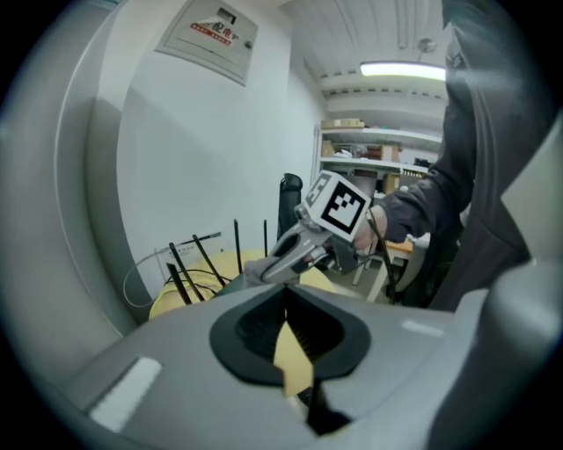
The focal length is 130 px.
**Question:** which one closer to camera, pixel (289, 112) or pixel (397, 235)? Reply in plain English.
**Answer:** From the camera's viewpoint, the closer of pixel (289, 112) and pixel (397, 235) is pixel (397, 235).

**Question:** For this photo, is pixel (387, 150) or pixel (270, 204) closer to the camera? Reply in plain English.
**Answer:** In the comparison between pixel (387, 150) and pixel (270, 204), the closer to the camera is pixel (270, 204).

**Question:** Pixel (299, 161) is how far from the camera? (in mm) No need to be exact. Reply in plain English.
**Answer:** By my estimate, pixel (299, 161) is 1360 millimetres from the camera.

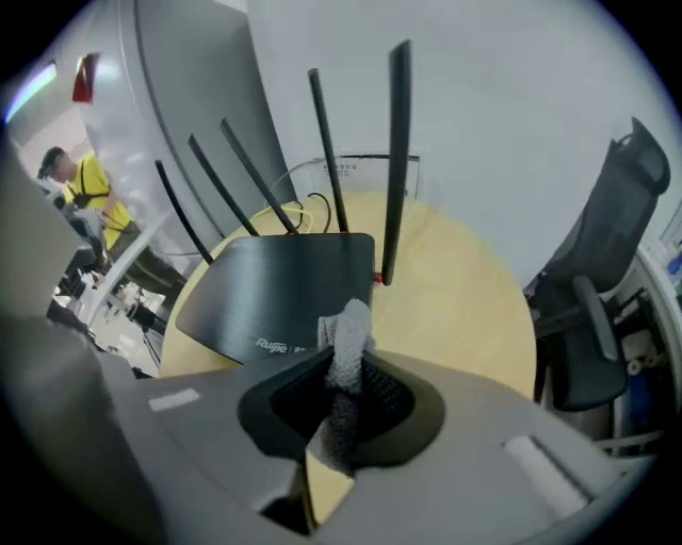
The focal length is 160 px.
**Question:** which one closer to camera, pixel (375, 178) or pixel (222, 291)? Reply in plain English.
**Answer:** From the camera's viewpoint, the closer of pixel (375, 178) and pixel (222, 291) is pixel (222, 291).

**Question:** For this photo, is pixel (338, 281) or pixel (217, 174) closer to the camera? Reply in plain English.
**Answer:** In the comparison between pixel (338, 281) and pixel (217, 174), the closer to the camera is pixel (338, 281).

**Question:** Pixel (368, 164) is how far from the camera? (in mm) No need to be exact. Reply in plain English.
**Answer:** By my estimate, pixel (368, 164) is 344 millimetres from the camera.

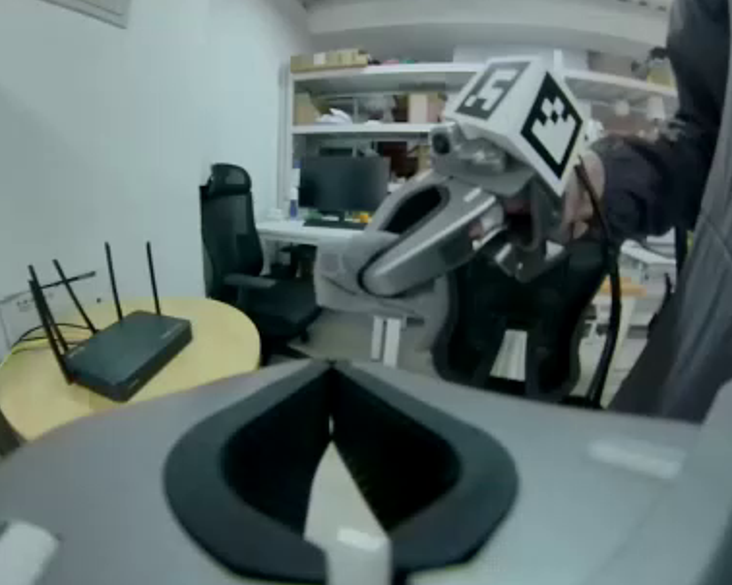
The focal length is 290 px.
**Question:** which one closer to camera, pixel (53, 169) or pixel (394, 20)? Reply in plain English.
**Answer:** From the camera's viewpoint, the closer of pixel (53, 169) and pixel (394, 20) is pixel (53, 169).

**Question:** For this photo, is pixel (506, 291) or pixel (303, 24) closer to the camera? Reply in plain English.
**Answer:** In the comparison between pixel (506, 291) and pixel (303, 24), the closer to the camera is pixel (506, 291).

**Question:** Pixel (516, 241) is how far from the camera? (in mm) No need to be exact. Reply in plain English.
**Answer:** By my estimate, pixel (516, 241) is 205 millimetres from the camera.

